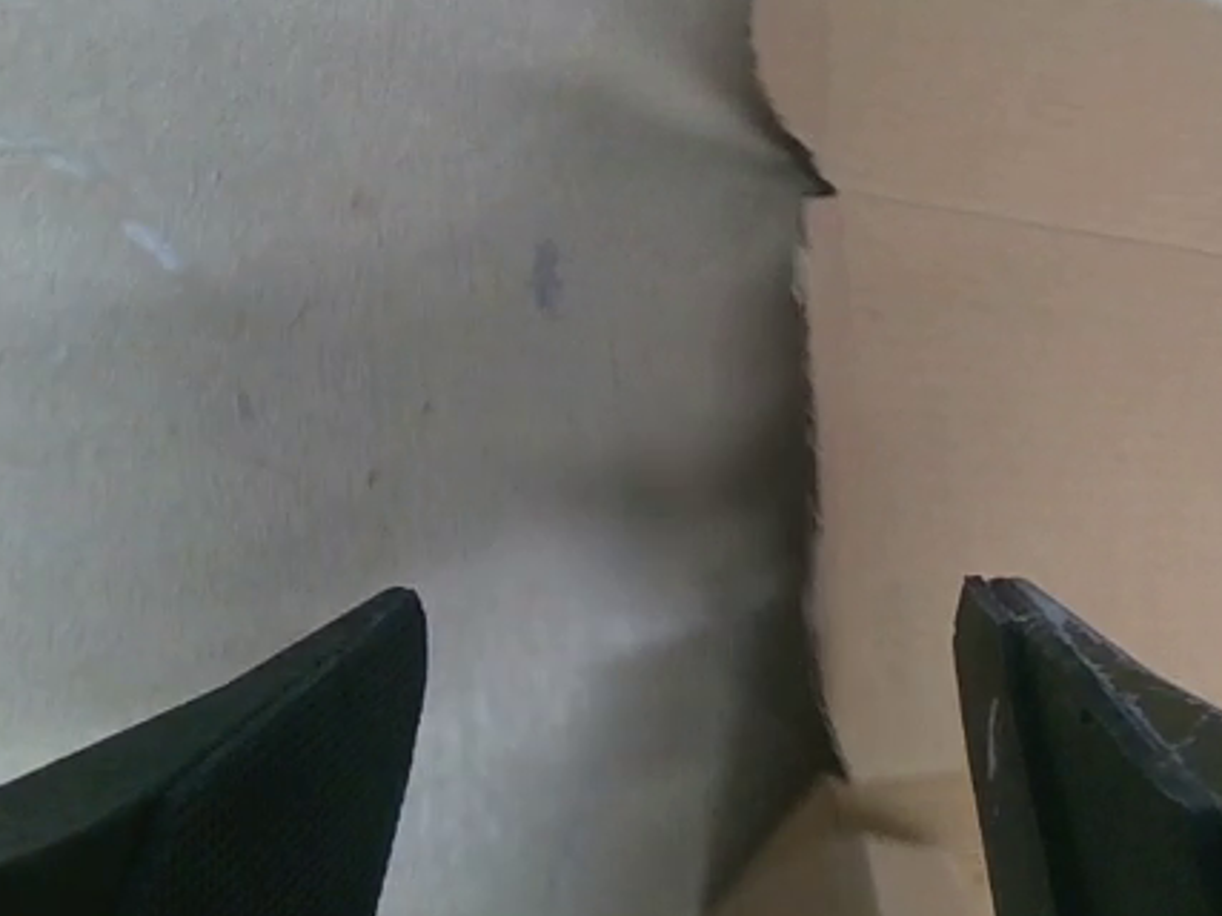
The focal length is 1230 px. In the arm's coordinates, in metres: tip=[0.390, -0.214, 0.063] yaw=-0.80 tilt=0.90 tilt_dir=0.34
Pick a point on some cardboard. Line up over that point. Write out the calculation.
Cardboard: at (1189, 402)
Going straight down, the gripper lands at: (572, 538)
Error right in the image: about 0.112 m
Error up in the image: about 0.019 m
Image right, in the arm's axes = (cos(yaw), sin(yaw)) = (cos(-0.80), sin(-0.80)) = (0.697, -0.717)
Image up, in the arm's axes = (-sin(yaw), cos(yaw)) = (0.717, 0.697)
Move = error right * image right + error up * image up = 0.112 * (0.697, -0.717) + 0.019 * (0.717, 0.697) = (0.092, -0.067) m
New position = tip + move = (0.390, -0.214) + (0.092, -0.067) = (0.482, -0.281) m
Distance to move = sqrt(0.092^2 + (-0.067)^2) = 0.114 m
Lined up before the move (within 0.02 m)? 0.114 >= 0.02, so no
